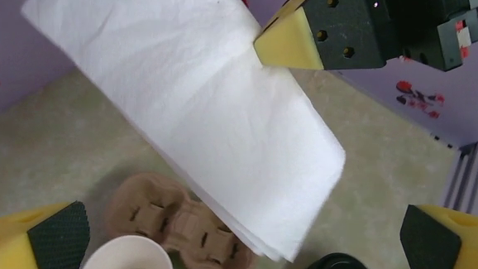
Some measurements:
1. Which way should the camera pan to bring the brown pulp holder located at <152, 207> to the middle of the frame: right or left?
left
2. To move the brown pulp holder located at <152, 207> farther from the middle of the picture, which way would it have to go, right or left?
left
